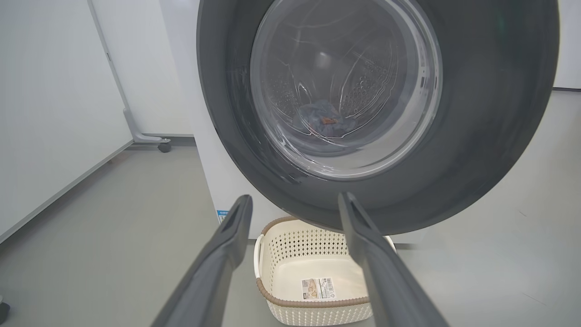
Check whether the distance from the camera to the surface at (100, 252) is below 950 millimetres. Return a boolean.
True
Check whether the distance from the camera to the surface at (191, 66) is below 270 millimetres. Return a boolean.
False
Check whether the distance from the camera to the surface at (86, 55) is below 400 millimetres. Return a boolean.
False
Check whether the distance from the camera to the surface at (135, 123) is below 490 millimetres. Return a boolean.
False
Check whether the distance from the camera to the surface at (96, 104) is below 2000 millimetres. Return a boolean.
True
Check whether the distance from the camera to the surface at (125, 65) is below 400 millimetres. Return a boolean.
False
